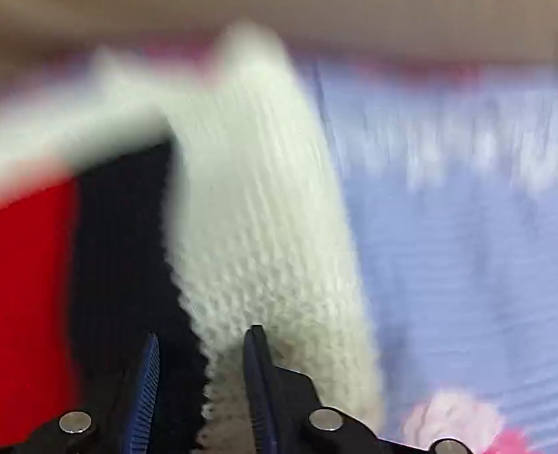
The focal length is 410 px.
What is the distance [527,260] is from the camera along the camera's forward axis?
0.497 feet

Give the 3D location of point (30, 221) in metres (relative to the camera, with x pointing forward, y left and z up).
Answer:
(0.170, 0.115, 0.003)

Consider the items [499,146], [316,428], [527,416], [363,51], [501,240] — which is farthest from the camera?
[363,51]

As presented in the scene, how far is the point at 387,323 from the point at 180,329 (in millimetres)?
72

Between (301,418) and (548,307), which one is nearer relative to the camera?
(301,418)

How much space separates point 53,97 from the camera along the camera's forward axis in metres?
0.23

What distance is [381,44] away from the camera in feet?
0.85

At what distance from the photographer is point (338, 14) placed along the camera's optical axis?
243 millimetres

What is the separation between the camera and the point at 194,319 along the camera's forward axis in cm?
12.4

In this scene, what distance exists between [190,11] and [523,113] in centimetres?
21.7

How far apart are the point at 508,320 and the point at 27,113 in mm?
281

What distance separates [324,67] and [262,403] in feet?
0.77

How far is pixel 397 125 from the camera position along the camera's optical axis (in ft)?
0.69

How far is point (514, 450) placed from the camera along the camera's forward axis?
0.356 ft

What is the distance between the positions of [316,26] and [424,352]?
0.21 metres

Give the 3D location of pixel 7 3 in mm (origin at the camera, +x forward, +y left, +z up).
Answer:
(223, 189, 168)

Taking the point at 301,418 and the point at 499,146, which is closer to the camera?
the point at 301,418

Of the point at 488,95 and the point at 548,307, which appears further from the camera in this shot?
the point at 488,95

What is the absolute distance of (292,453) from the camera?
0.226 feet

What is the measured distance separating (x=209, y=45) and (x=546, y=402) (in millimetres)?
280

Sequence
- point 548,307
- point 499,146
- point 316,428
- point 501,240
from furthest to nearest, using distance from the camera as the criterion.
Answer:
1. point 499,146
2. point 501,240
3. point 548,307
4. point 316,428

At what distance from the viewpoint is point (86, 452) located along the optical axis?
0.203 feet

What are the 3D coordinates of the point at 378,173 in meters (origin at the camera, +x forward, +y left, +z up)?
(0.186, -0.046, 0.024)
